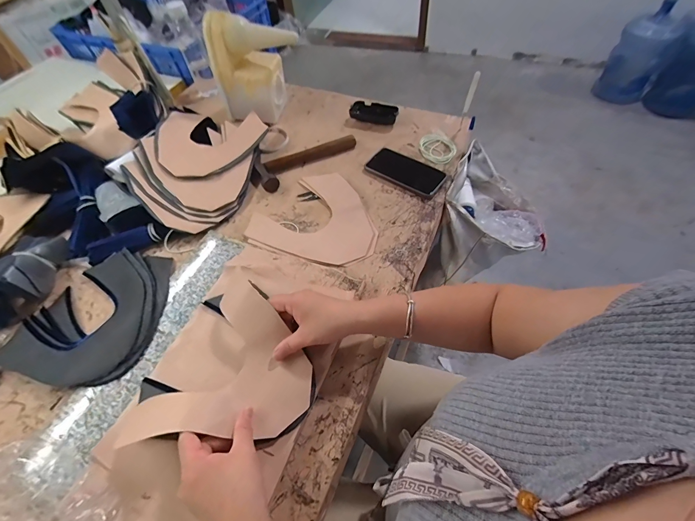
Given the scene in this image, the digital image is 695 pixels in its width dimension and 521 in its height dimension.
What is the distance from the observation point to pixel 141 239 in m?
0.576

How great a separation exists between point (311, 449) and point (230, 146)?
574 millimetres

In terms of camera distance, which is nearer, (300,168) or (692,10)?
(300,168)

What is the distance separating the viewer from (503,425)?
9.75 inches

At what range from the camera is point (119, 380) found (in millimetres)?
433

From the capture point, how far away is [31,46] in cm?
156.1

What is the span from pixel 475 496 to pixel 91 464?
0.419 metres

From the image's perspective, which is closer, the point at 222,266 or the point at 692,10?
the point at 222,266

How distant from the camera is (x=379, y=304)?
40.6 cm

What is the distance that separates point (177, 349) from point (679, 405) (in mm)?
505

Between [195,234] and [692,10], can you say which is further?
[692,10]

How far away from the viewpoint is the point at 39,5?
5.055 feet

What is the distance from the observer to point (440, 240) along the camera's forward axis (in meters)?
0.686

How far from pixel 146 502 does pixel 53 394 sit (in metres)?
0.226

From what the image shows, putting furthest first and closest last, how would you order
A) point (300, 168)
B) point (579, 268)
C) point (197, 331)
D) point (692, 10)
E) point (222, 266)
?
point (692, 10), point (579, 268), point (300, 168), point (222, 266), point (197, 331)

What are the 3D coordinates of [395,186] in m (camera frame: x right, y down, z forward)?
(0.093, -0.145, 0.628)

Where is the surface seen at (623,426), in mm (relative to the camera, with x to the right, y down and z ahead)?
(163, 98, 191)

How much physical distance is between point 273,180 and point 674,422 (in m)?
0.610

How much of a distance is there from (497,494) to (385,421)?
0.353 meters

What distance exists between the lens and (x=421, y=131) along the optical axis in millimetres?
722

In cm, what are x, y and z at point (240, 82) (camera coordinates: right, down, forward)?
(-23.1, -38.4, 69.6)

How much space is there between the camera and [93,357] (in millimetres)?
439

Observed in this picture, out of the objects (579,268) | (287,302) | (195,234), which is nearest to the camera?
(287,302)
